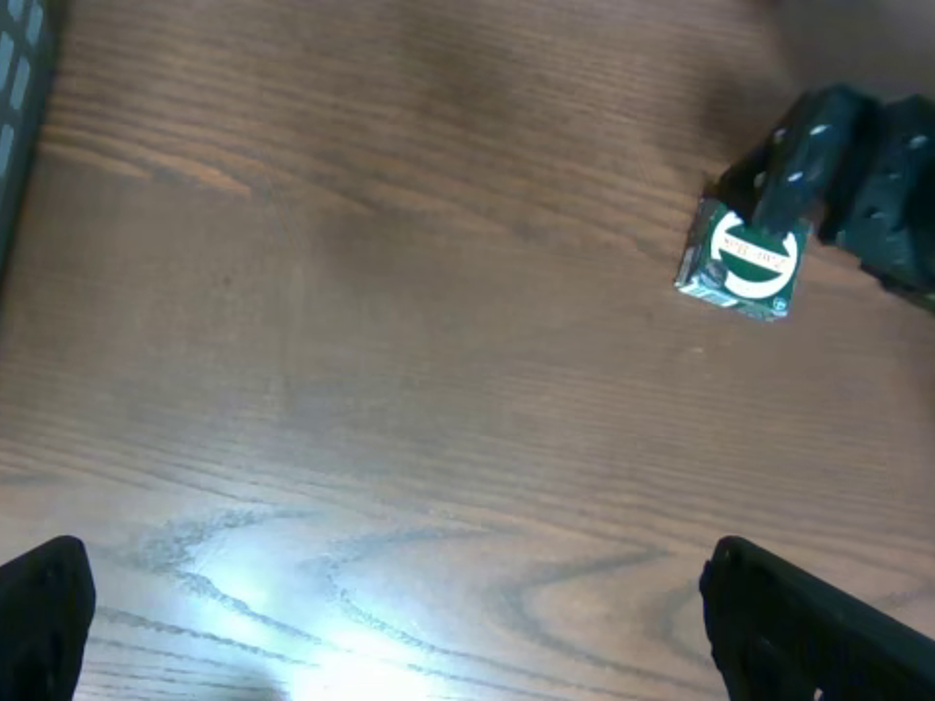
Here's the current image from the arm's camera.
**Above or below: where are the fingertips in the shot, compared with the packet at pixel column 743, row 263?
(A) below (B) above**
(A)

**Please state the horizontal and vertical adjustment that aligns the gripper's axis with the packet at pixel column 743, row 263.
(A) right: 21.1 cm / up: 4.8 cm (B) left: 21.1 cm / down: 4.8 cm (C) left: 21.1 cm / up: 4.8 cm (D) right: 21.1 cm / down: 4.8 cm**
(D)

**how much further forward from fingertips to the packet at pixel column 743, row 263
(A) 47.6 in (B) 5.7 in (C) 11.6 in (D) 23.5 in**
(C)

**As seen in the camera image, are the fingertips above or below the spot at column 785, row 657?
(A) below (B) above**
(B)

